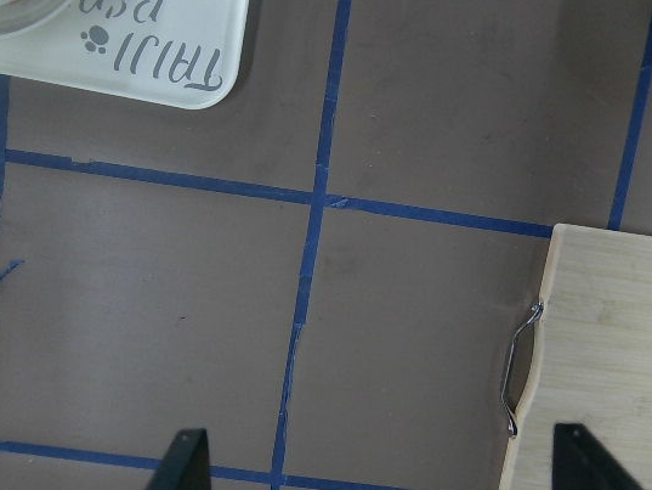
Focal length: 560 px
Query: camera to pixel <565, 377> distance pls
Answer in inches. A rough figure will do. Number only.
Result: 18
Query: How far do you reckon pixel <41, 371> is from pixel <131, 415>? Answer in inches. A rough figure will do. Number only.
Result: 3
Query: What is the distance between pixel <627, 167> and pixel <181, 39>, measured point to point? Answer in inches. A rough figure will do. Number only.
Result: 14
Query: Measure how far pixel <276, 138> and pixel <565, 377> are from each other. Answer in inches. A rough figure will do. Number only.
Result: 12
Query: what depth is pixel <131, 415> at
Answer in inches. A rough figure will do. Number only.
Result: 18
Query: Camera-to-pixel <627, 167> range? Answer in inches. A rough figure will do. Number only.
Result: 17
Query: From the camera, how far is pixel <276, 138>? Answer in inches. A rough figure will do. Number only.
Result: 17
